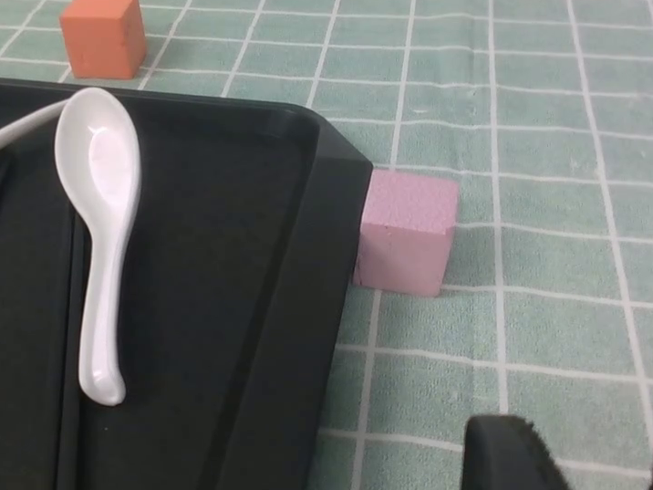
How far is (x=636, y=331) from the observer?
13.08 inches

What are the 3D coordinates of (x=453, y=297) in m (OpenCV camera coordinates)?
(0.053, 0.022, 0.349)

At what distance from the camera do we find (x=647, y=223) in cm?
38.4

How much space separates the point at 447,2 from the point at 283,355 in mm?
365

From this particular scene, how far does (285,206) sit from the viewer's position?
38.3cm

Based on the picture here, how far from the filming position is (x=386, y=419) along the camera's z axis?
11.81 inches

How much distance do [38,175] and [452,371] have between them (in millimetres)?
227

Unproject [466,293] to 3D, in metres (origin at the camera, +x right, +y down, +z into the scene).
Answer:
(0.058, 0.020, 0.351)

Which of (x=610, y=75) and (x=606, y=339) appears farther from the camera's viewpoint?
(x=610, y=75)

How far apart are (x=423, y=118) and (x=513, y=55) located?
0.089m

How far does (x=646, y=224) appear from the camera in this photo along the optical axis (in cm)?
38.4

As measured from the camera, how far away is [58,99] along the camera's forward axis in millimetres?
441

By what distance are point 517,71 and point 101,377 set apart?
12.43 inches

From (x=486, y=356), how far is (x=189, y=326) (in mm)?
116

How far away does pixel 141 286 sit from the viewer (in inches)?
13.56

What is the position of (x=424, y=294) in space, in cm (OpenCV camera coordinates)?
(4.1, 2.1, 34.9)

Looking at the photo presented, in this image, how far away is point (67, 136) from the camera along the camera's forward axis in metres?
0.378

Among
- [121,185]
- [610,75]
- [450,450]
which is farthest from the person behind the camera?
[610,75]

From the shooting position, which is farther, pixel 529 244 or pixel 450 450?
pixel 529 244

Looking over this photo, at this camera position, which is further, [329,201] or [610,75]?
[610,75]

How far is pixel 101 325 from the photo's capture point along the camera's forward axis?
0.301m

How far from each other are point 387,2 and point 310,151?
0.213 metres

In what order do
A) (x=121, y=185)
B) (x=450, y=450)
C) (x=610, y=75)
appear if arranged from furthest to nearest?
(x=610, y=75), (x=121, y=185), (x=450, y=450)
